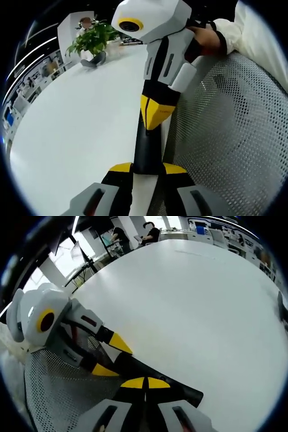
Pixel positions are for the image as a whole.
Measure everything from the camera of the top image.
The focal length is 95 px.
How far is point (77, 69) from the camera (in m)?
0.532
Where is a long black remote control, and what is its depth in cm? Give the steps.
Position in the image: (146, 150)
Edge pixels: (135, 143), (161, 145)
Size in the image = sqrt((161 - 135)^2 + (145 - 143)^2) = 26 px
True size ≈ 3.8 cm
Distance from the camera = focal length * true size / size in the image = 95 * 3.8 / 26 = 13.9 cm
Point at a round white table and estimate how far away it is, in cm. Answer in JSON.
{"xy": [77, 121], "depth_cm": 17.9}
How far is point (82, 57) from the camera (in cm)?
47.9
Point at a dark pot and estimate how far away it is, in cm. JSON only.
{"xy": [100, 58], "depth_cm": 47.3}
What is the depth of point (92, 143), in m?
0.145
